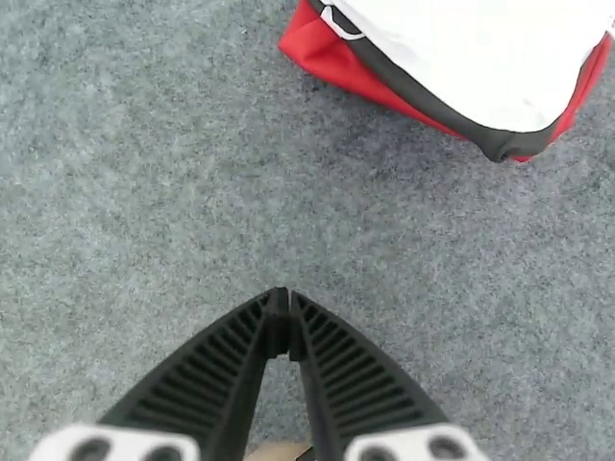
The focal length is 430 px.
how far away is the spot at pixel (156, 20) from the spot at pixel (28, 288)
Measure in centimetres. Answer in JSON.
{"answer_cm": 16.2}
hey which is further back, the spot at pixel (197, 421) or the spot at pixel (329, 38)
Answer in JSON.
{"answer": "spot at pixel (329, 38)"}
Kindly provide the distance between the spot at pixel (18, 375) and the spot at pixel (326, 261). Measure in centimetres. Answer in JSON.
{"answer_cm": 18.0}
